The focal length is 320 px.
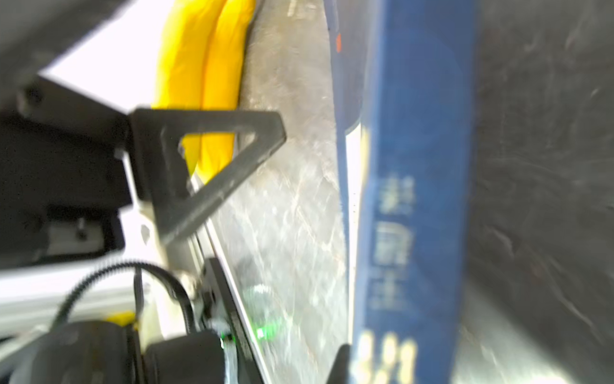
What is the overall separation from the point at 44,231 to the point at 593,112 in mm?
188

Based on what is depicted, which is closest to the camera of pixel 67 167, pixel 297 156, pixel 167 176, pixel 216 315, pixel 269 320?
pixel 67 167

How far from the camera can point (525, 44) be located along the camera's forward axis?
106mm

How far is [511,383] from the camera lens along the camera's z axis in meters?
0.110

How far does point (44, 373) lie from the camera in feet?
0.770

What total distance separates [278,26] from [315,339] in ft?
0.754

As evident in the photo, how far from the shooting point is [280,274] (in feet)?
0.843

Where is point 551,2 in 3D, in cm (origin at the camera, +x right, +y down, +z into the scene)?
(8.8, -6.5, 9.9)

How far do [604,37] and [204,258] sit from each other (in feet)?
1.211

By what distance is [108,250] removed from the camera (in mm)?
165

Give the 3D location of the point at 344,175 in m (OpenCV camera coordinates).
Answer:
(0.024, -0.010, 0.188)

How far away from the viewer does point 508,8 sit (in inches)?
4.40

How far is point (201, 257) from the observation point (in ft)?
1.311

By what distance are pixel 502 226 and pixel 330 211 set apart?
0.108m

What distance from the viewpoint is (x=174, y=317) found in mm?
385

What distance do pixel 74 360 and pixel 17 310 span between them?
41.5 cm

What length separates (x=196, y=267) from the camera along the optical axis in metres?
0.401

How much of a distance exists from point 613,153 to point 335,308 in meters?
0.158

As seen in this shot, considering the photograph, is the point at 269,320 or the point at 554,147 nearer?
the point at 554,147

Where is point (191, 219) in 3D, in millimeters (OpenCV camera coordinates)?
(-53, 12, 168)

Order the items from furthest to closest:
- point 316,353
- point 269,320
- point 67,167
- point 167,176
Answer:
point 269,320, point 316,353, point 167,176, point 67,167

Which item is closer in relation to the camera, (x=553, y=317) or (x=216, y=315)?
(x=553, y=317)

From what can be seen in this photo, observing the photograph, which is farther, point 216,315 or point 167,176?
point 216,315
